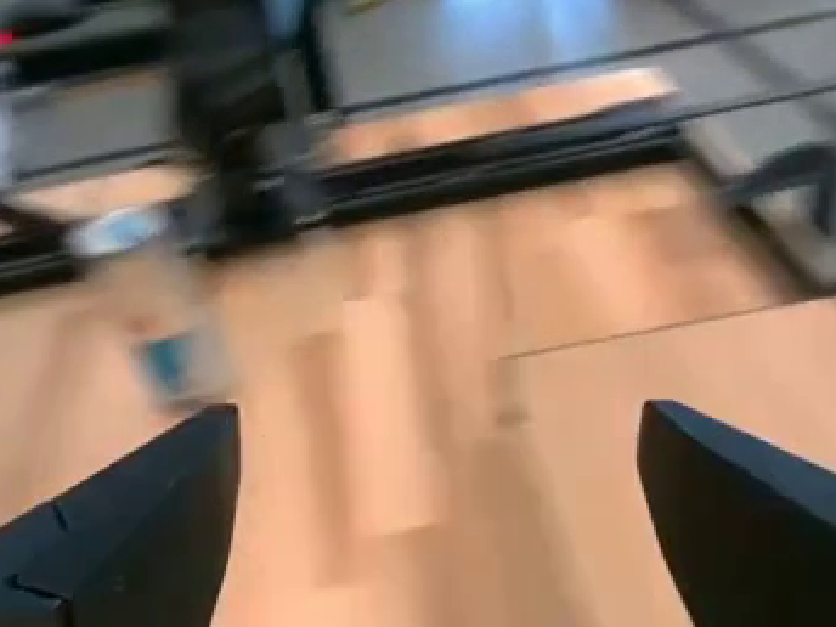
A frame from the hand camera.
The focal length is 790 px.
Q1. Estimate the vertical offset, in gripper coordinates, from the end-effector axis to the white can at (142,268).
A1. Down: 9.0cm.

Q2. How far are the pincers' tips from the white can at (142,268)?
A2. Roughly 37.8cm.

